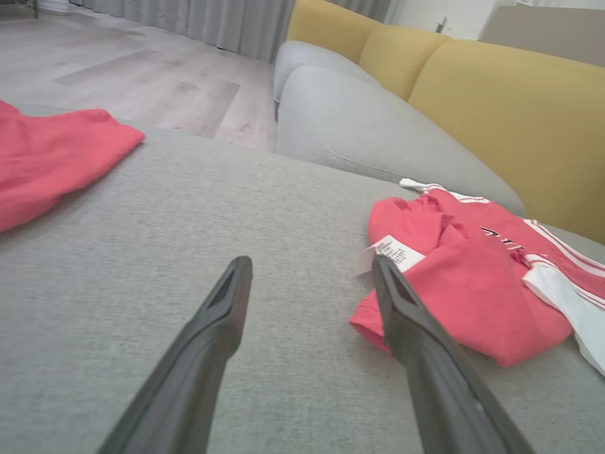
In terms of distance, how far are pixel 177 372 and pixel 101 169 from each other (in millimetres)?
236

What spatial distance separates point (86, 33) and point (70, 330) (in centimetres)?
281.2

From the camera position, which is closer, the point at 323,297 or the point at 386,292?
the point at 386,292

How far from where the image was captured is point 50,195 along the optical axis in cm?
19.4

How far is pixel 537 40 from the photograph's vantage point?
1239 millimetres

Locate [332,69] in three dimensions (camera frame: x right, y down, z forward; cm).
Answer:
(13.9, -72.5, 144.0)

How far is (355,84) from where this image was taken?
1195 mm

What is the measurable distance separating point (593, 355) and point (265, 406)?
0.26 m

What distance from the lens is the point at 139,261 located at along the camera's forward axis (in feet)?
0.62

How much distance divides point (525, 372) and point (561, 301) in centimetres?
8.7

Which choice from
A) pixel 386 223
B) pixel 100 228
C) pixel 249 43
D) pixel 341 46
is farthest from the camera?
pixel 249 43

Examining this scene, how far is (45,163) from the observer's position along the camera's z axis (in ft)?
0.70

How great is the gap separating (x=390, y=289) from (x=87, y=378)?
0.14 meters

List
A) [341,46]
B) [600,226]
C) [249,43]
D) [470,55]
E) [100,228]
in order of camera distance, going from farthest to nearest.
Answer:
[249,43] > [341,46] > [470,55] > [600,226] > [100,228]

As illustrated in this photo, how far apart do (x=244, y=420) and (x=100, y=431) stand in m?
0.06

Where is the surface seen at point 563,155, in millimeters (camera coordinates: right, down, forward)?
(622, -172, 710)

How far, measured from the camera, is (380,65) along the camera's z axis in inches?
80.64

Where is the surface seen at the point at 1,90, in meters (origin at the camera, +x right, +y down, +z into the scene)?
(-1.120, -0.510, 1.139)

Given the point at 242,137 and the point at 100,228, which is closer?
the point at 100,228

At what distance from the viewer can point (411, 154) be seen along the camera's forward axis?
675 millimetres

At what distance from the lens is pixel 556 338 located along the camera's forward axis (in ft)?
0.68

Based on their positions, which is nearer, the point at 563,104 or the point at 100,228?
the point at 100,228

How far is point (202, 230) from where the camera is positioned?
228 millimetres
